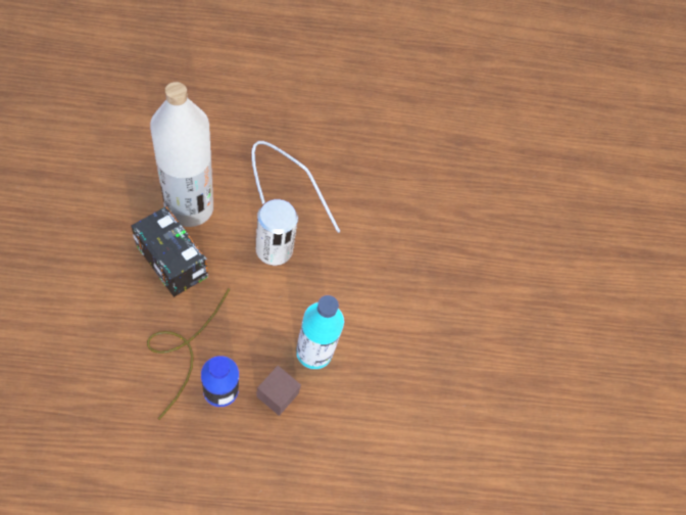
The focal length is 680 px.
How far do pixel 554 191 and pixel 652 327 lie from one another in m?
0.318

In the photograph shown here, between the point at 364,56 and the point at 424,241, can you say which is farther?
the point at 364,56

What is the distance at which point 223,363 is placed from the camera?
3.241 ft

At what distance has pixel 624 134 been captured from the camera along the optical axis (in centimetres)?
146.5

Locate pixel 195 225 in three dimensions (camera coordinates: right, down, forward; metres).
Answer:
(-0.265, -0.058, 1.216)

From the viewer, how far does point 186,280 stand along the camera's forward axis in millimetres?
1127

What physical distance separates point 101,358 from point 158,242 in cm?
20.6

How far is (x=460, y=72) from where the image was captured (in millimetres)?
1485

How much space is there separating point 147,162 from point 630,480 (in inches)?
39.55

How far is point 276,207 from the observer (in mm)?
1116

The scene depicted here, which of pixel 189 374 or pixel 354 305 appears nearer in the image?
pixel 189 374

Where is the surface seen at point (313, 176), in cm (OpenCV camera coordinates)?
(-5.6, -15.6, 130.4)

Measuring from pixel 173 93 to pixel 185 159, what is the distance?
115 millimetres

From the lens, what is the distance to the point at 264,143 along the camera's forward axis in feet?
4.326

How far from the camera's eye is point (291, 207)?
1.120 metres

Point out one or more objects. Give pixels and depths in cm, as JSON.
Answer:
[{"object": "bottle", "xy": [219, 381], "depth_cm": 99.4}]

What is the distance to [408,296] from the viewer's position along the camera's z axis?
3.975 feet
